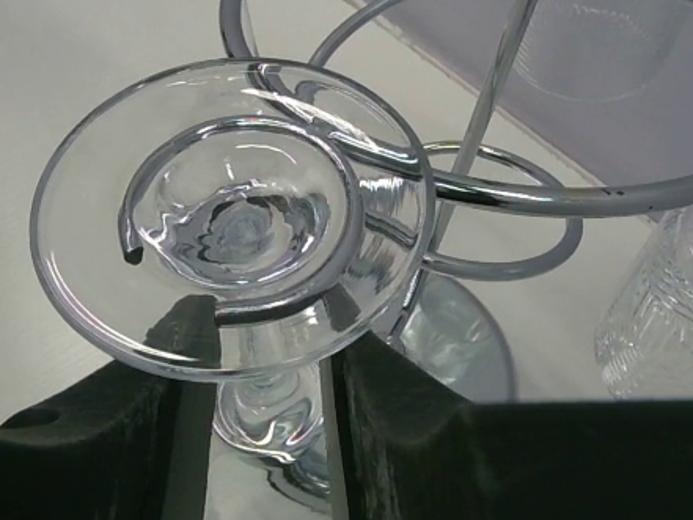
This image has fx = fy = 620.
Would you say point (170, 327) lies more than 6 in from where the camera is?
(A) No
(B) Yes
A

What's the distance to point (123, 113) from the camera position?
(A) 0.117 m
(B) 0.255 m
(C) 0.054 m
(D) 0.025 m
A

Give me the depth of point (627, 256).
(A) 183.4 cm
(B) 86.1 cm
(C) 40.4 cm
C

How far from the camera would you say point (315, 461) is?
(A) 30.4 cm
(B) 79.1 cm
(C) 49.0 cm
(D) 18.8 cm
A

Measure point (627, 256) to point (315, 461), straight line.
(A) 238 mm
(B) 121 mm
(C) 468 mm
A

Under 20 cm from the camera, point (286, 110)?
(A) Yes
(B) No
A

